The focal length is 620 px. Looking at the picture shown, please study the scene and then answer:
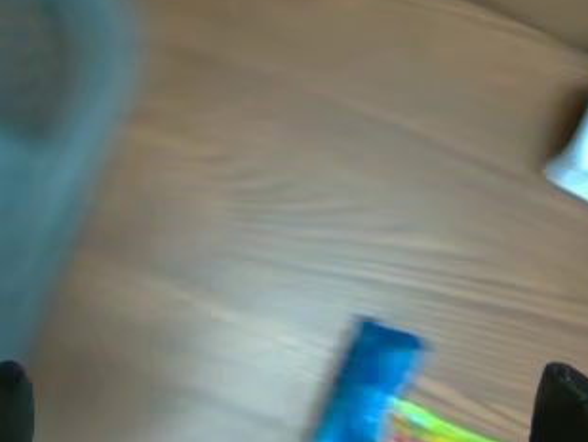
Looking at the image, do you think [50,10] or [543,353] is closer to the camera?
[50,10]

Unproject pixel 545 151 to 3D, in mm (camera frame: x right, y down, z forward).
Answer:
(249, -70, 617)

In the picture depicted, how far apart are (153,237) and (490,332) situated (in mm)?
310

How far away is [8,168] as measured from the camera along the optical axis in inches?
18.75

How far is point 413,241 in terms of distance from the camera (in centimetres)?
56.8

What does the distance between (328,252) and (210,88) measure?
18.2 centimetres

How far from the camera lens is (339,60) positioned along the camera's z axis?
58.9 centimetres

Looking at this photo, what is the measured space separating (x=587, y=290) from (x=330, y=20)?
0.356m

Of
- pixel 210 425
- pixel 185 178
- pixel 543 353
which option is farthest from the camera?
pixel 543 353

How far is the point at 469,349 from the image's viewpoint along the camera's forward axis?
0.559 m

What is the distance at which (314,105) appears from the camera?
57.4cm

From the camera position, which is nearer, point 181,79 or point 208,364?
point 208,364

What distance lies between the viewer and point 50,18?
535 mm

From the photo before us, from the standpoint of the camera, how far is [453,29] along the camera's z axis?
62.4 cm

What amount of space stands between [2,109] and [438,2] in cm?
43.1

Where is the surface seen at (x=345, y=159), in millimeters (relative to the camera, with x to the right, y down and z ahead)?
(47, -58, 569)

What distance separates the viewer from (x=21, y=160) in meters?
0.479

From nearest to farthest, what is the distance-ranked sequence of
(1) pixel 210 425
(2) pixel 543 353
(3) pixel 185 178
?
(1) pixel 210 425
(3) pixel 185 178
(2) pixel 543 353

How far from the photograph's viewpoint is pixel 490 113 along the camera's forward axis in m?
0.613

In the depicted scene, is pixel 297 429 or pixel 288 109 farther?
pixel 288 109

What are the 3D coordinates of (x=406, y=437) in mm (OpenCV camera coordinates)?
(93, 179, 529)

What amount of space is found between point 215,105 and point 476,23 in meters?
0.289

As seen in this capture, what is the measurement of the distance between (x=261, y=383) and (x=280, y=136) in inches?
8.47
